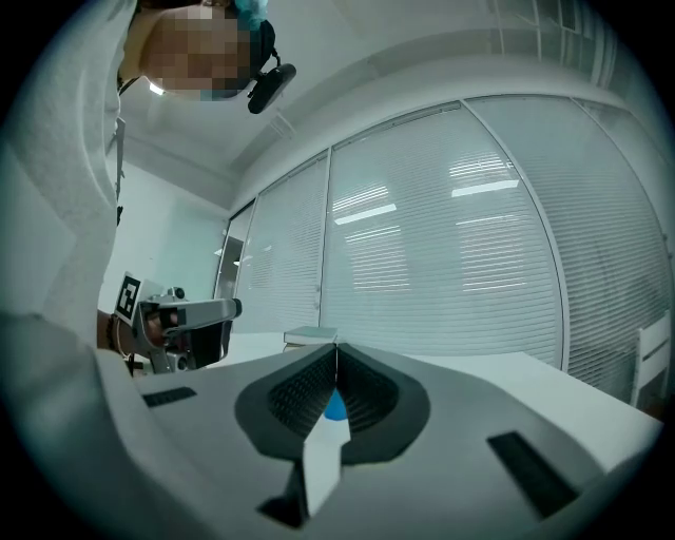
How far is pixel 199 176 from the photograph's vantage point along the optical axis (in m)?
1.96

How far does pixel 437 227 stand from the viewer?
2.106 ft

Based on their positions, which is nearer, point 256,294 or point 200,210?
point 256,294

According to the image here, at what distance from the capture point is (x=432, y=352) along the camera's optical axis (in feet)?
1.71

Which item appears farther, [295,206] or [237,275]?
[237,275]

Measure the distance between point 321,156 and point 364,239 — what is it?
983mm

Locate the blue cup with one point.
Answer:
(335, 406)

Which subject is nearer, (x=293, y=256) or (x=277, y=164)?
(x=293, y=256)

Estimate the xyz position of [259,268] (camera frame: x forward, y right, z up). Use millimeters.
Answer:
(1310, -685, -53)

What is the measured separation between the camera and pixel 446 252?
23.44 inches

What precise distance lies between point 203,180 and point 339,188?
101.53 inches

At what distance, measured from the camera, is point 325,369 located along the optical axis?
93 millimetres

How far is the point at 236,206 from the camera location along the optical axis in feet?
7.06

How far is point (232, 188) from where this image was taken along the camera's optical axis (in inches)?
96.19

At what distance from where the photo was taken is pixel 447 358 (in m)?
0.44

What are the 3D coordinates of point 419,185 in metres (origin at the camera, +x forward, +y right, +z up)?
(0.736, 0.417, 0.401)

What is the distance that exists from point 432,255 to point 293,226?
3.226 feet

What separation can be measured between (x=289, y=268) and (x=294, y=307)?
0.923 ft
